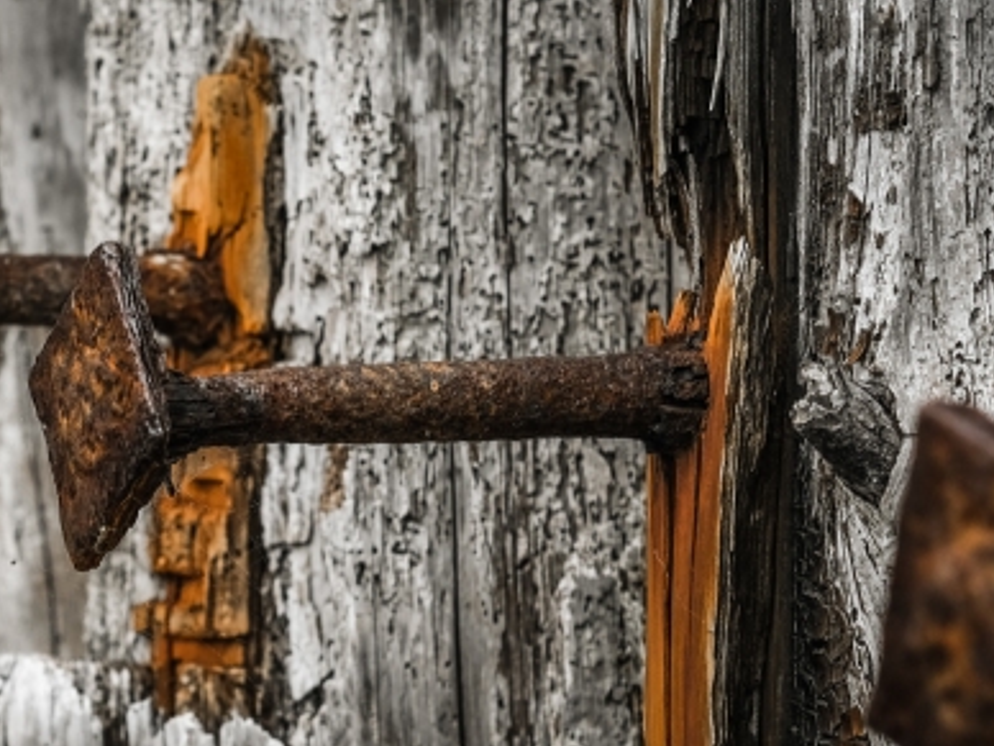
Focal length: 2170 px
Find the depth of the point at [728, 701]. 666 mm.
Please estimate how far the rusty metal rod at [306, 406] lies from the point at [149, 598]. 203 mm.
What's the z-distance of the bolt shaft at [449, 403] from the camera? 623 mm.
